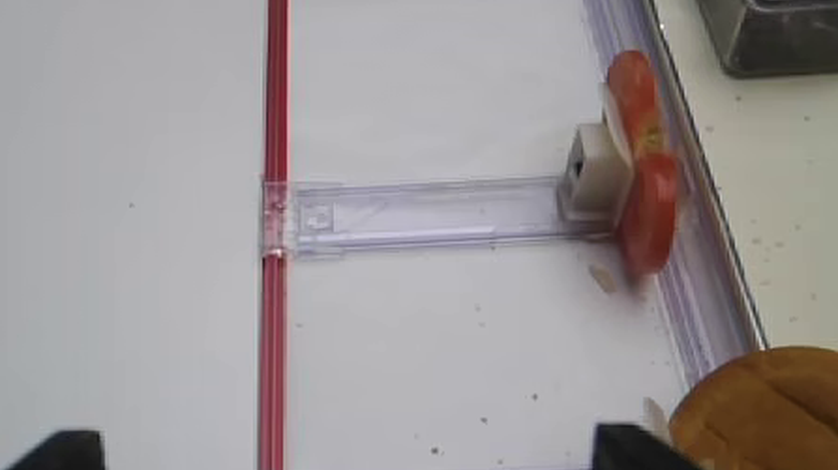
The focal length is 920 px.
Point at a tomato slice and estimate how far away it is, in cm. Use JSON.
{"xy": [645, 229], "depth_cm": 34.8}
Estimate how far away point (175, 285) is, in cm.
39.4
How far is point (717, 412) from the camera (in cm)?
31.3
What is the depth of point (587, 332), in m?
0.372
